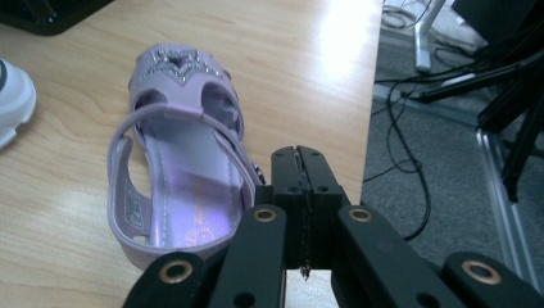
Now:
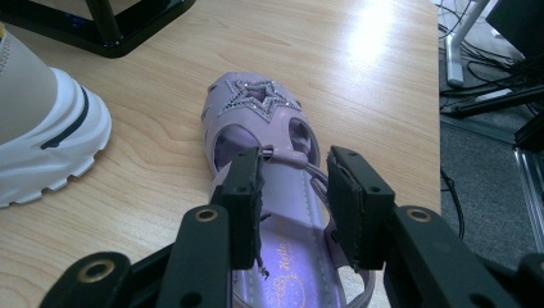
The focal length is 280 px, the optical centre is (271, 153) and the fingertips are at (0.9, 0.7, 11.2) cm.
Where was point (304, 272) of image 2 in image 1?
[217, 226]
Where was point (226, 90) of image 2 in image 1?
[149, 59]
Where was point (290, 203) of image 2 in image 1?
[210, 165]
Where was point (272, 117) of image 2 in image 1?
[187, 81]
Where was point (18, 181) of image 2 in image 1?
out of view
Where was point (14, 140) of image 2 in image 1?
out of view
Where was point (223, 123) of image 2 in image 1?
[141, 89]
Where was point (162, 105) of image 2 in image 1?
[96, 81]
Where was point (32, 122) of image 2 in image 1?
out of view
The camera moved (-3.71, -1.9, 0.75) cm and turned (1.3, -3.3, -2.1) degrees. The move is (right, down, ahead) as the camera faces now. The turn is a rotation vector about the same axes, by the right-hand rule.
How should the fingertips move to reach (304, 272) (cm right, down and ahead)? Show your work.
Match in image 1: (217, 226)
Lens distortion: small
Corrected for the turn = (217, 226) rotated by (-1.3, 3.3, 2.1) degrees = (231, 230)
Shift in x = 231 − 304 = -73 px
Pixels from centre = 231 − 271 = -40 px
Depth = (focal length × move right − pixels from centre × move ahead) ÷ shift = (280 × (-3.71) − (-40) × 0.75) ÷ (-73) = (-1038.8 − (-30)) ÷ (-73) = -1008.8 ÷ (-73) = 13.8 cm
Right of the camera = (x − centre x) × depth ÷ focal length = (304 − 271) × 13.8 ÷ 280 = 1.6 cm
Down from the camera = (y − centre y) × depth ÷ focal length = (272 − 153) × 13.8 ÷ 280 = 5.9 cm
Offset = (right, down, depth) − fingertips = (1.6, 5.9, 13.8) − (0.9, 0.7, 11.2) = (0.7, 5.2, 2.6) cm
Between the fingers? no
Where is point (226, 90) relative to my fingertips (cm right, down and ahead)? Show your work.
Match in image 1: (149, 59)
Lens distortion: small
Corrected for the turn = (149, 59) rotated by (-1.3, 3.3, 2.1) degrees = (172, 64)
Shift in x = 172 − 226 = -54 px
Pixels from centre = 172 − 271 = -99 px
Depth = (focal length × move right − pixels from centre × move ahead) ÷ shift = (280 × (-3.71) − (-99) × 0.75) ÷ (-54) = (-1038.8 − (-74.25)) ÷ (-54) = -964.55 ÷ (-54) = 17.9 cm
Right of the camera = (x − centre x) × depth ÷ focal length = (226 − 271) × 17.9 ÷ 280 = -2.9 cm
Down from the camera = (y − centre y) × depth ÷ focal length = (90 − 153) × 17.9 ÷ 280 = -4.0 cm
Offset = (right, down, depth) − fingertips = (-2.9, -4.0, 17.9) − (0.9, 0.7, 11.2) = (-3.8, -4.7, 6.7) cm
Between the fingers? no
